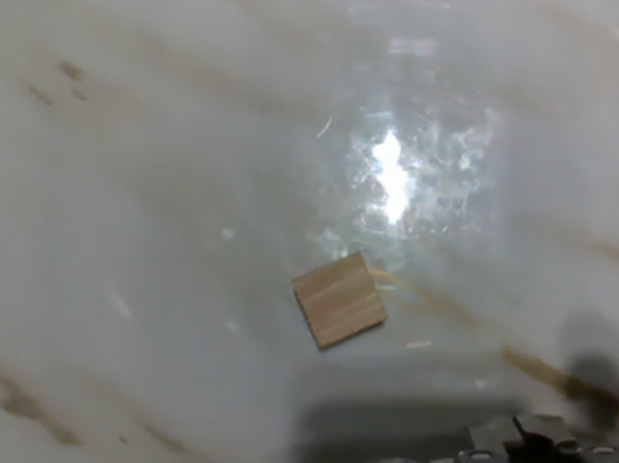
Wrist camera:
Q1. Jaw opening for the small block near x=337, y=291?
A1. 3.3 cm

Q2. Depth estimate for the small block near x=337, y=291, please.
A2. 33.5 cm

